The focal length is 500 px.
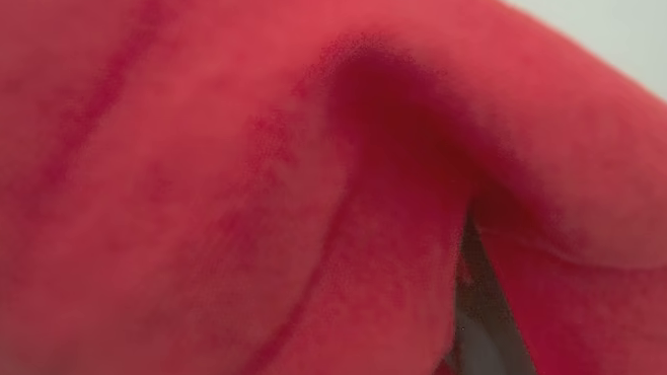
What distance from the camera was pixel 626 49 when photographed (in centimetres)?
46.8

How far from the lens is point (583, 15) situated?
0.48m

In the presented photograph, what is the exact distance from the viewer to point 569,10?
482 mm

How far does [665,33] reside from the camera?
1.467ft
